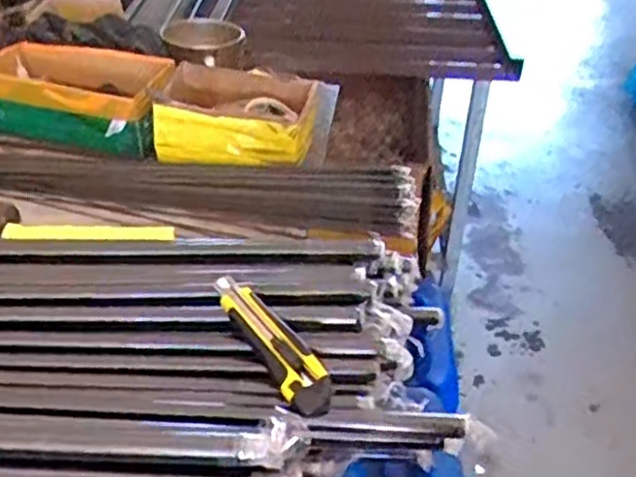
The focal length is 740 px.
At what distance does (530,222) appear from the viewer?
7.890ft

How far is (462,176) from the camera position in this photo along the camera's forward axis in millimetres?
1848

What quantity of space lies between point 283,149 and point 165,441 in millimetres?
499

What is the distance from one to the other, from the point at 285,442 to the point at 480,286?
5.530 ft

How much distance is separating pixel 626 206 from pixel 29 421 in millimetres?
2441

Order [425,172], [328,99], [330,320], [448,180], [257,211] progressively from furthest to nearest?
[448,180], [425,172], [328,99], [257,211], [330,320]

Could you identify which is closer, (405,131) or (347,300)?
(347,300)

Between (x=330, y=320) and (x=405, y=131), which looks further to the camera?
(x=405, y=131)

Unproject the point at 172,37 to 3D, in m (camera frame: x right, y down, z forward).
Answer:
(-0.234, -0.325, 1.185)

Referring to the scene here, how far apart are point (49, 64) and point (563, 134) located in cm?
198.8

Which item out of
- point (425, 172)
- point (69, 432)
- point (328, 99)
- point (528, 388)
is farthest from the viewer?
point (528, 388)

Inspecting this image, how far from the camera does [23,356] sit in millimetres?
621

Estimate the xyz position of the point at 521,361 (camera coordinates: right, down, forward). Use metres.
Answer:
(0.520, 0.315, 1.904)

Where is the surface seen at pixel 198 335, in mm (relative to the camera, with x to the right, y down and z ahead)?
(-102, 83, 627)

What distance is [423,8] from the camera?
1.68 m

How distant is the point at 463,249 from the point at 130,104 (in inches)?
57.75

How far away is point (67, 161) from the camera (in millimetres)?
1006

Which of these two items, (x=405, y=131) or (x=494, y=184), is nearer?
(x=405, y=131)

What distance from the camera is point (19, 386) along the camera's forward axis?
1.965 feet

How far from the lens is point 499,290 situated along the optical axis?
2.15 metres

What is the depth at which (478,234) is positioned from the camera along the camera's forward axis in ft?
7.39

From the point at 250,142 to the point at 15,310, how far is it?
1.339 ft

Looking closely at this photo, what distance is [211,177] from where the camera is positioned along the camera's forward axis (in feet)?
3.21
